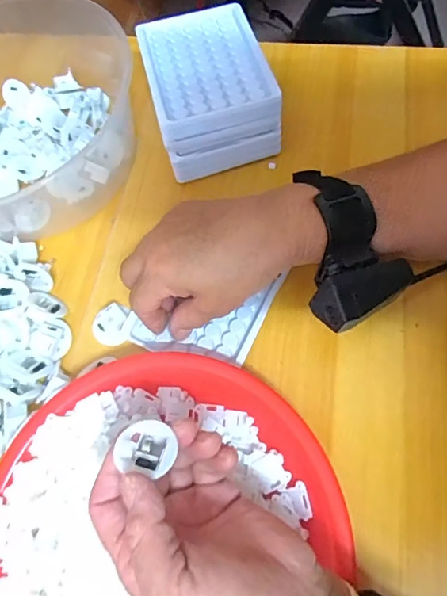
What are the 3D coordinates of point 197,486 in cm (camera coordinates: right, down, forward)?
(-1.5, 10.6, 29.2)

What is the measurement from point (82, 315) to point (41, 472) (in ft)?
0.38

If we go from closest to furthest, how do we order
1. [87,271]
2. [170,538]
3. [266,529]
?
[170,538] < [266,529] < [87,271]

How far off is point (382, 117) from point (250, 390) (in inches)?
11.15

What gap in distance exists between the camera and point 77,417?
1.113 feet

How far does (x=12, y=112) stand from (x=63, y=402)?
0.30 metres

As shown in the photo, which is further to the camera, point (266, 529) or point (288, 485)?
point (288, 485)

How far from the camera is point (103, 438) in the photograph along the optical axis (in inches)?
13.22

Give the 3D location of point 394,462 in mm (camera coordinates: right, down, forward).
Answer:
(114, 107, 336)

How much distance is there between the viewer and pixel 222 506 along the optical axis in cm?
28.6

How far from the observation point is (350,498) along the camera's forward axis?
32.9cm

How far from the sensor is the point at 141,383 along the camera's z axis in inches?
13.80

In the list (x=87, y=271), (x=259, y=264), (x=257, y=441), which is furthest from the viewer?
(x=87, y=271)

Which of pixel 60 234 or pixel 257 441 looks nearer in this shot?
pixel 257 441

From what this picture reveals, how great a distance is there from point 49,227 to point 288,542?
0.989 feet

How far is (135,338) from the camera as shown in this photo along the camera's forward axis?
1.236ft

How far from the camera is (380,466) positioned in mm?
335

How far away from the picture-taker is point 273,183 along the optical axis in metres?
0.42

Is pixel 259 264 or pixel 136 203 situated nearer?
pixel 259 264

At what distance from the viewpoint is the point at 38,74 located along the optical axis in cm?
63.2

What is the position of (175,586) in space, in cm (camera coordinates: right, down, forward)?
(-2.0, 12.0, 22.2)

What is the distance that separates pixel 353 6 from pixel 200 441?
1.22m

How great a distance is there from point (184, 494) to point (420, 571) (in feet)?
0.50
